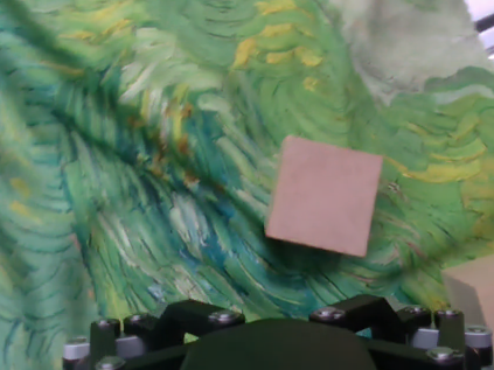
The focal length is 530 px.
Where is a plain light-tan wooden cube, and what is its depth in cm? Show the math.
Pixel: (327, 173)
Endpoints: (314, 246), (334, 147)
Apparent size = sqrt((334 - 314)**2 + (246 - 147)**2) = 101 px
Real size ~ 5.7 cm
Depth = focal length * real size / apparent size = 530 * 5.7 / 101 = 29.9 cm
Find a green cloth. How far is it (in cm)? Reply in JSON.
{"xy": [123, 70], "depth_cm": 34.9}
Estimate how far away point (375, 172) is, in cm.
30.1
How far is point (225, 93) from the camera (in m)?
0.352
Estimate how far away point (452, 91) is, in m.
0.368
